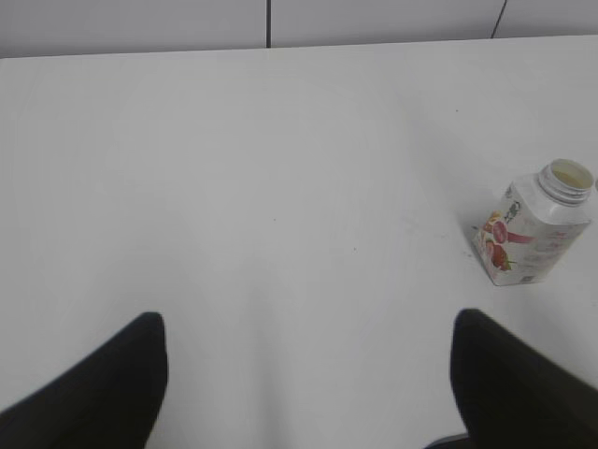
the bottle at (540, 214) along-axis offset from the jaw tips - 213 millimetres
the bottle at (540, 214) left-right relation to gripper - Right
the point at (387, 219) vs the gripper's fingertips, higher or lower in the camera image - Higher
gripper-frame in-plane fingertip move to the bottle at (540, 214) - Right by 170 millimetres; down by 48 millimetres
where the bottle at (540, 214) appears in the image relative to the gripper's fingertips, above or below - Above
